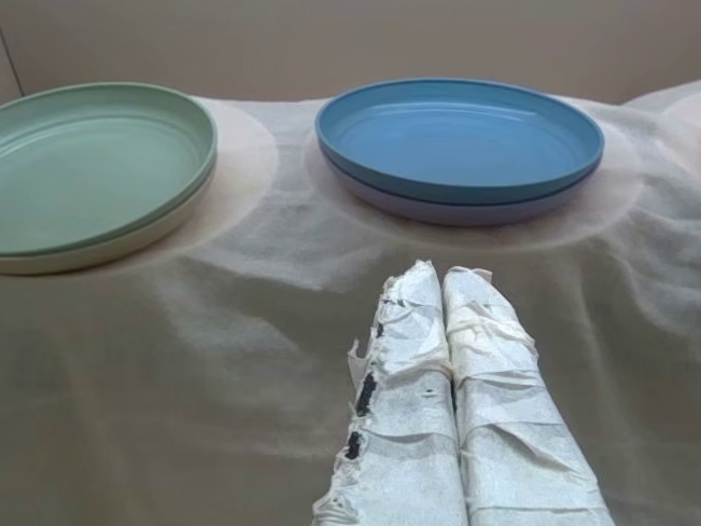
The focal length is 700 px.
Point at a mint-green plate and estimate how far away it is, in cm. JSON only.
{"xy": [82, 160], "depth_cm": 48.0}
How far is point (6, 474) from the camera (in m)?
0.443
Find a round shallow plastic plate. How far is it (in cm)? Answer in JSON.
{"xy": [440, 140], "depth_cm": 50.8}
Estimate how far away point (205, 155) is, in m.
0.462
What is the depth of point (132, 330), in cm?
40.2
